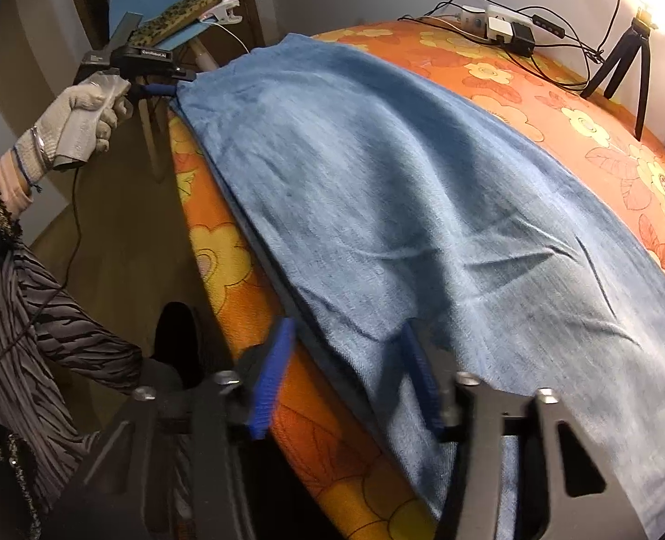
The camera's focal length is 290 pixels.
Question: Range to the spot at column 120, row 210 (mm)? Number only.
Answer: 765

Question: If you stretched a string from the spot at column 541, row 307 straight to the spot at column 298, row 19, how long would it be (mm)? Number only.
Answer: 1548

Question: Compute the depth of the spot at column 312, row 217 in camera coordinates. Use mm. Number only.
Answer: 166

Question: dist the spot at column 393, row 145 to the spot at column 373, row 400 (mm)? Number only.
Answer: 162

Question: Straight-line distance, the spot at column 312, row 217 to the spot at column 120, row 210 (mm)? Number only.
Answer: 949

Question: Are the camera and the spot at column 527, row 281 separated by more than 70 mm?
Answer: Yes

Question: Could you figure out which of the spot at column 373, row 400 and the spot at column 393, row 145 is farther away?
Answer: spot at column 393, row 145

Question: How far away from the viewer does the spot at column 541, row 307 sit (mm)? Number only.
Answer: 115

